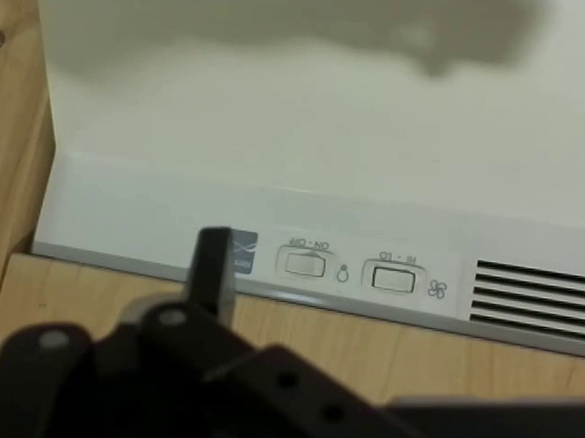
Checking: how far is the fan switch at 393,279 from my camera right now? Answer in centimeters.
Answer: 33.8 centimeters
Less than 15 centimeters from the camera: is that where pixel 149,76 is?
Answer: no
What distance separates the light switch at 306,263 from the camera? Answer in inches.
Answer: 13.8 inches
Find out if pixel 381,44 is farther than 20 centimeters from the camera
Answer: yes
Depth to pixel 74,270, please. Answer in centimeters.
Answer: 36.9 centimeters
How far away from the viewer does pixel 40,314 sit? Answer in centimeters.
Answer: 36.8 centimeters
